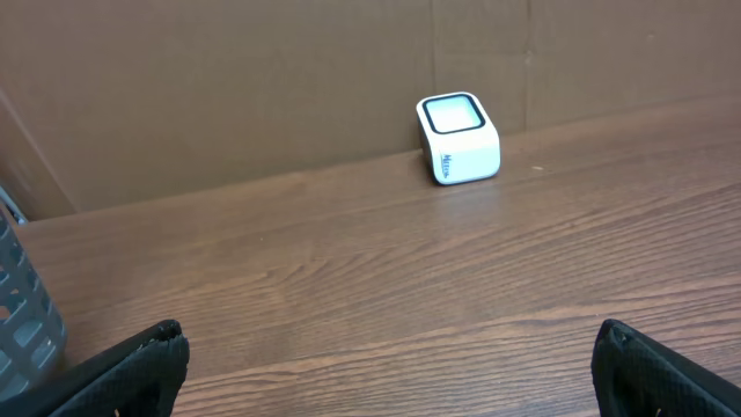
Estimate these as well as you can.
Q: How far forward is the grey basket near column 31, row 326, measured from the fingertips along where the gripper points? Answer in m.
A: 0.13 m
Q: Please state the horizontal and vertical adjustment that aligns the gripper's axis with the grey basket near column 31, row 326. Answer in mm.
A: left: 239 mm, down: 117 mm
